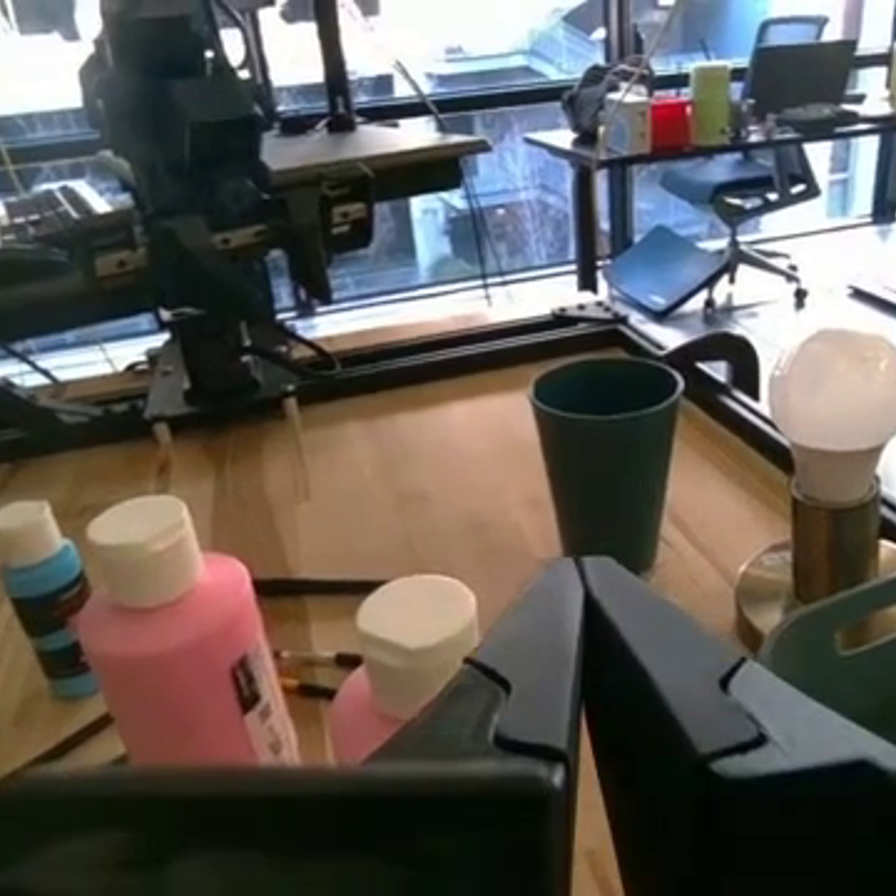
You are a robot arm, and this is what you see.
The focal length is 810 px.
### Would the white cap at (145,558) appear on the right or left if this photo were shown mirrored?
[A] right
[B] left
[A]

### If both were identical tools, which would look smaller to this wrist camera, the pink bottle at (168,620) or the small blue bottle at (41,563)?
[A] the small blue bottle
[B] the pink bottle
[A]

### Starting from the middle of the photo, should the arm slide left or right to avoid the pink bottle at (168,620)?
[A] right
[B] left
[A]

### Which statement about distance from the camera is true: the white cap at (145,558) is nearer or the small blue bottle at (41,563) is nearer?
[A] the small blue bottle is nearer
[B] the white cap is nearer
[B]

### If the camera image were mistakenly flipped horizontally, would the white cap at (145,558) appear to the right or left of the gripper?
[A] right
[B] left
[A]

